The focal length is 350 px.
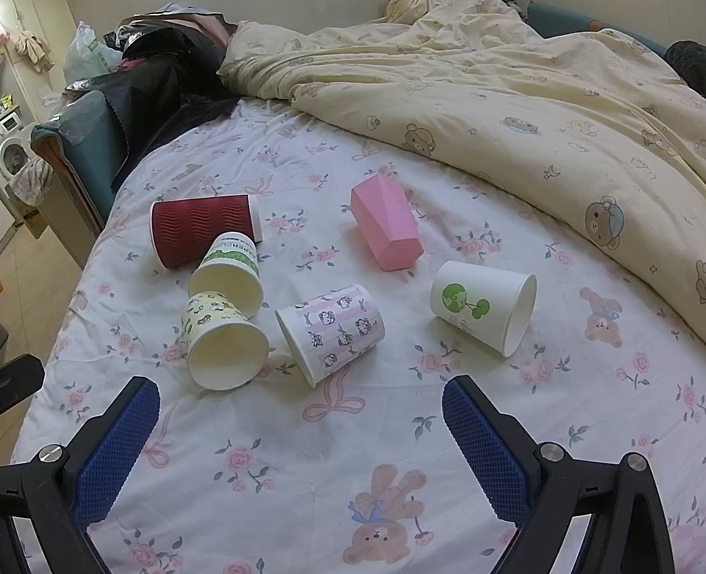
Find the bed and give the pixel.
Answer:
(599,414)

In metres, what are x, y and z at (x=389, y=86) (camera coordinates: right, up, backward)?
(0.073, 0.341, -0.530)

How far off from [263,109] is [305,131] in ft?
0.78

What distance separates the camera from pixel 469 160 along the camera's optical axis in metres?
0.43

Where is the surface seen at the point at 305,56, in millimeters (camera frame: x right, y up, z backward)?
(-96, 560, -713)

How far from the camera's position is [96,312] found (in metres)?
0.34

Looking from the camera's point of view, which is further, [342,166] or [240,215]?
[342,166]

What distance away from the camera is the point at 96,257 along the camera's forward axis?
0.40 meters

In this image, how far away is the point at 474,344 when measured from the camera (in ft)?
0.98

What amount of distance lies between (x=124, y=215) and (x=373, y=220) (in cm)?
40.1

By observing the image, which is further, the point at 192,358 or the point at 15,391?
the point at 192,358

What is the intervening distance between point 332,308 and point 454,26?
1.10m

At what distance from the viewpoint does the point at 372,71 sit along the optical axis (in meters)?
0.61

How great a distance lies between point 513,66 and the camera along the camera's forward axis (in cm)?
61.5

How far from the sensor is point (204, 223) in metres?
0.37

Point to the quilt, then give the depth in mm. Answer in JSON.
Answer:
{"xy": [542, 102], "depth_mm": 476}

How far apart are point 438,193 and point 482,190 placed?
2.48 inches

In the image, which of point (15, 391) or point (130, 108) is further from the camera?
point (130, 108)

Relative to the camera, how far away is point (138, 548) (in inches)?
6.99
